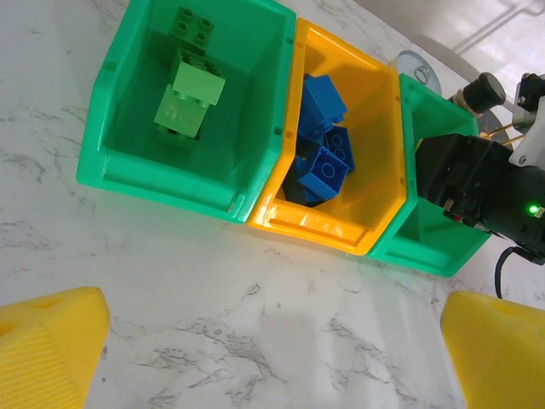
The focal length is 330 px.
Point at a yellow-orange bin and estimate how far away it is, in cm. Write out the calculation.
Pixel: (349, 223)
Opposite edges: (318, 242), (365, 54)
Apparent size = √((365 - 318)² + (242 - 54)²) = 194 px
Physical size ≈ 18.2 cm
Depth = focal length × physical size / apparent size = 330 × 18.2 / 194 = 31.0 cm
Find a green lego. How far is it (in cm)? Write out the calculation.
Pixel: (180, 115)
Opposite edges: (160, 103), (202, 120)
Apparent size = √((202 - 160)² + (120 - 103)²) = 45 px
Physical size ≈ 3.1 cm
Depth = focal length × physical size / apparent size = 330 × 3.1 / 45 = 22.7 cm
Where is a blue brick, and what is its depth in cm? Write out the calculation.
Pixel: (324, 172)
Opposite edges: (304, 159), (340, 186)
Apparent size = √((340 - 304)² + (186 - 159)²) = 45 px
Physical size ≈ 3.9 cm
Depth = focal length × physical size / apparent size = 330 × 3.9 / 45 = 28.6 cm
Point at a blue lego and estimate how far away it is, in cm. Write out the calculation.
Pixel: (324, 110)
Opposite edges: (321, 133), (327, 76)
Apparent size = √((327 - 321)² + (133 - 76)²) = 57 px
Physical size ≈ 5.1 cm
Depth = focal length × physical size / apparent size = 330 × 5.1 / 57 = 29.5 cm
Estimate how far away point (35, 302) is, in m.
0.081
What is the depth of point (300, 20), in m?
0.284
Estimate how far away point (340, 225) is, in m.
0.283
